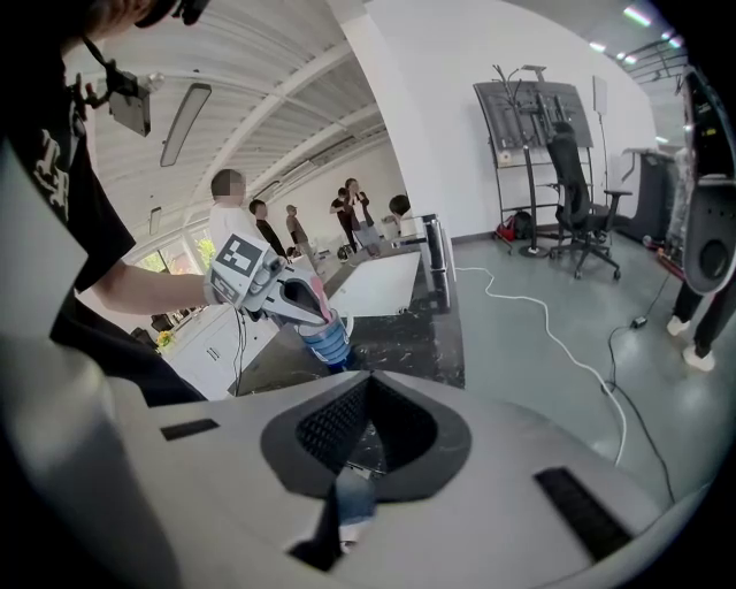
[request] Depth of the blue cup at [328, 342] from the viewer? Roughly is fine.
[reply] Depth: 11 inches.
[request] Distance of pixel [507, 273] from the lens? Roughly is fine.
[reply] 49 inches or so.
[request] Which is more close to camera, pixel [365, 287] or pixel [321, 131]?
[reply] Going with pixel [365, 287].
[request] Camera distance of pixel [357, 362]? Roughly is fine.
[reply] I'd estimate 12 inches.
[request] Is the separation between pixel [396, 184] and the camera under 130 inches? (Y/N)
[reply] N
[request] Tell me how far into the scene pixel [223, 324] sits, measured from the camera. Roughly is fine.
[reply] Looks like 52 inches.
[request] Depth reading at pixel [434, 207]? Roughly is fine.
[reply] Somewhere near 46 inches.
